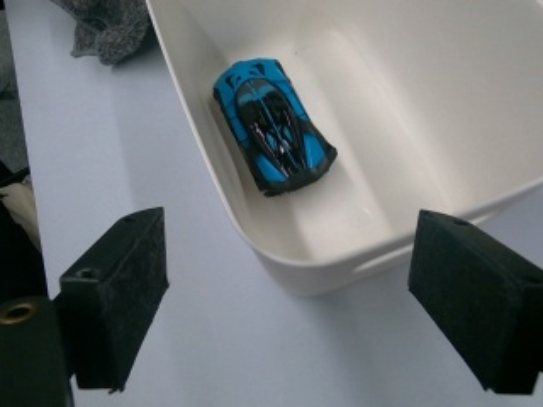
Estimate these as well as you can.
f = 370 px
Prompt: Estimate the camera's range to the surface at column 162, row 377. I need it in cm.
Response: 27.3 centimetres

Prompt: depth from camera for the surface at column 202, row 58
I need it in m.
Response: 0.353 metres

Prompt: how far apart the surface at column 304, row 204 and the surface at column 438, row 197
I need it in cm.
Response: 10.9 centimetres

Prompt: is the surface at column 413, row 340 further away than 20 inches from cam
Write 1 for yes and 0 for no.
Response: 0

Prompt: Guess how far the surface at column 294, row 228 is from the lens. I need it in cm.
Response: 30.9 centimetres

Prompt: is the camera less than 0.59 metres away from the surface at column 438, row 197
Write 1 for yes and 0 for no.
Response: 1

